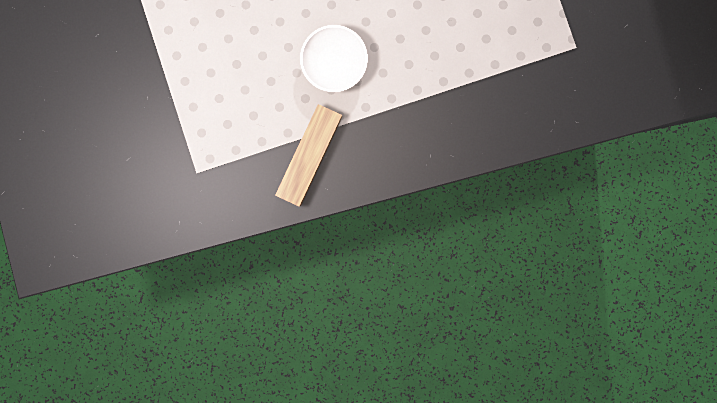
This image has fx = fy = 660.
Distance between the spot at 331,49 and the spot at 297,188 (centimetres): 18.1
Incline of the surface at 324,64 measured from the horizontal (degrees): 0
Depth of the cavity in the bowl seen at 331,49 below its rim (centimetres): 2.5
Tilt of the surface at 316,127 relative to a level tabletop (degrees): 0
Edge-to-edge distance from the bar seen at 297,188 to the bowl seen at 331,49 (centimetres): 1.8
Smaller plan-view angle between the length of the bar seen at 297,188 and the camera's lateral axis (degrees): 65
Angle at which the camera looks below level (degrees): 89
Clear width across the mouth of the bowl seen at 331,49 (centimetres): 7.7
